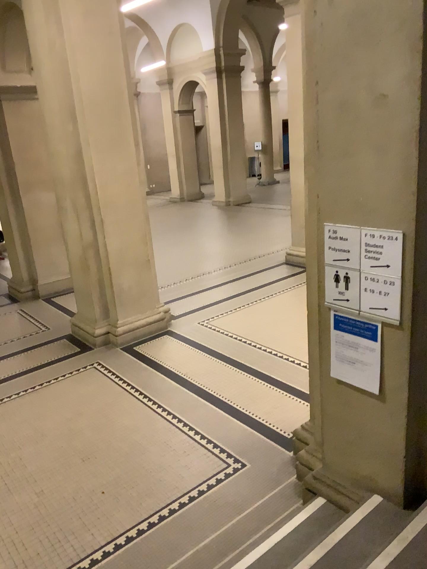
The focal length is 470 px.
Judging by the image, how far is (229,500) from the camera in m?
3.11

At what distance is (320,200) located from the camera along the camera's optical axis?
2420 millimetres

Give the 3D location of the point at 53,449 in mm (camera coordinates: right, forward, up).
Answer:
(-1278, 3783, -1372)

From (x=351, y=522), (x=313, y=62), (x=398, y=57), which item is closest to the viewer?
(x=398, y=57)

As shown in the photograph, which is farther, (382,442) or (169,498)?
(169,498)

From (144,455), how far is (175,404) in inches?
28.6

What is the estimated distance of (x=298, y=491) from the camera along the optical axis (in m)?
3.10

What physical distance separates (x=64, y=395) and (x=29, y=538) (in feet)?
5.69

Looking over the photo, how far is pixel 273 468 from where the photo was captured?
338cm

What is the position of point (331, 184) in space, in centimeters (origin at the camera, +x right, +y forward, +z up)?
(59, 235, 47)

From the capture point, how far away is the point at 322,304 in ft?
8.55

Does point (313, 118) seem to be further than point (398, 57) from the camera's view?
Yes

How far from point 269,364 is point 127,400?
149 cm

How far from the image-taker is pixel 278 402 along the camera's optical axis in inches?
165

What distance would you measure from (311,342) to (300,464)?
0.92 m

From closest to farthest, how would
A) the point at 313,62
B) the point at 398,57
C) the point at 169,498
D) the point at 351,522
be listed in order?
1. the point at 398,57
2. the point at 313,62
3. the point at 351,522
4. the point at 169,498

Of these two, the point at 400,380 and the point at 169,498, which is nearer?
the point at 400,380

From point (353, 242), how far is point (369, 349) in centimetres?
56

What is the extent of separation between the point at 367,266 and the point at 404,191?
1.36ft

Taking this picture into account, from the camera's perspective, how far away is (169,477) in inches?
132

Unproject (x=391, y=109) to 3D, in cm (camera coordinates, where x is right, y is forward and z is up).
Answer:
(76, 200, 72)

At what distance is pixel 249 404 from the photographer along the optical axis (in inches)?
165

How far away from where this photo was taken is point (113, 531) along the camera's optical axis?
9.55 feet
